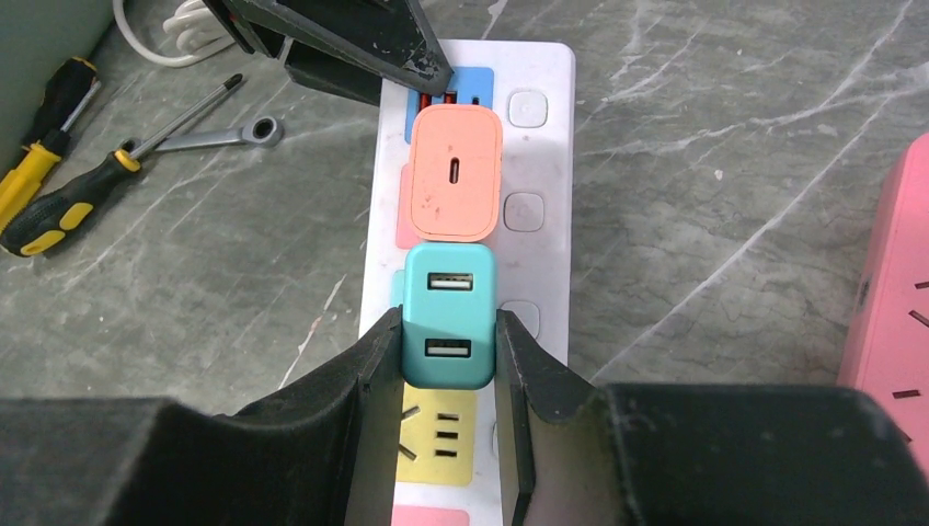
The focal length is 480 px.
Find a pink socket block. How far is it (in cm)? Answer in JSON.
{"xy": [885, 362], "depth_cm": 16.8}
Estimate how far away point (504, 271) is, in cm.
16.9
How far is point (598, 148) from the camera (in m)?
0.259
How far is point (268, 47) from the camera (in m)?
0.205
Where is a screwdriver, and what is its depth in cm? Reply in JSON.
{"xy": [56, 213], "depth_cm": 32.6}
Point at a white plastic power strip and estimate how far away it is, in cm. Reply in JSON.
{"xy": [527, 241], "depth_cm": 17.2}
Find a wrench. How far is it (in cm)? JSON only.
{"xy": [262, 130], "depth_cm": 32.7}
